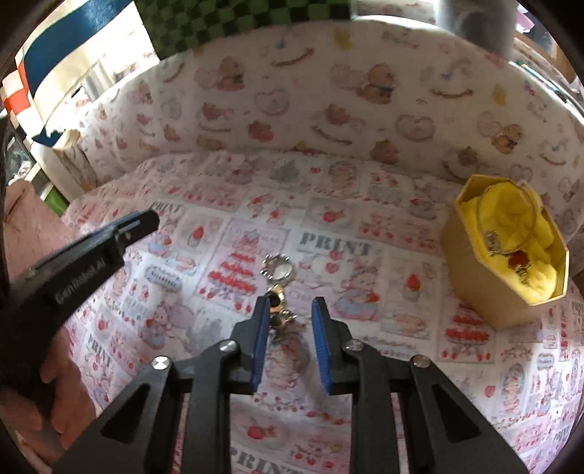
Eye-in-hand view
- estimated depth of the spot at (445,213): 16.3 cm
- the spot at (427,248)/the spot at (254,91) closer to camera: the spot at (427,248)
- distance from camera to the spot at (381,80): 12.9 cm
